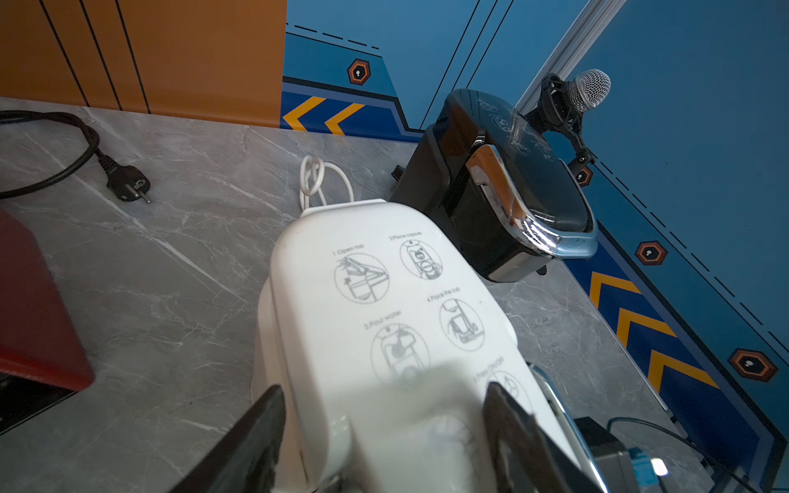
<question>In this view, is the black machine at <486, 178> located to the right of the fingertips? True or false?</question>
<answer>True</answer>
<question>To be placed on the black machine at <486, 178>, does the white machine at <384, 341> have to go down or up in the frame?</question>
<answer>Up</answer>
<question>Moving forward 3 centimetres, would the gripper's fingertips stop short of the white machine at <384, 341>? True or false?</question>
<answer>False</answer>
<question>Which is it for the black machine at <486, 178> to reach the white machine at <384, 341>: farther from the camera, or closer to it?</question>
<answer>Closer</answer>
